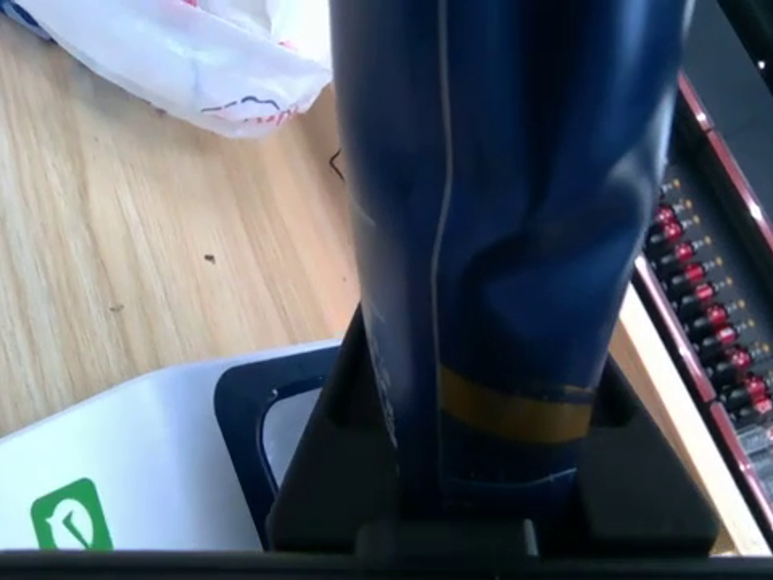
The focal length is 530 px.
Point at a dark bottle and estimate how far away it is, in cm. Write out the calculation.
Location: (717, 313)
Endpoints: (687, 329), (743, 301)
Apparent size = √((743 - 687)² + (329 - 301)²) = 63 px
Physical size ≈ 20.1 cm
Depth = focal length · physical size / apparent size = 530 · 20.1 / 63 = 169.1 cm
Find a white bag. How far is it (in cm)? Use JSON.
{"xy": [223, 58], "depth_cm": 22.3}
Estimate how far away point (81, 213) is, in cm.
19.6
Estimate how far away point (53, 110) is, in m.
0.206
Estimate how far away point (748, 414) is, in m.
1.635
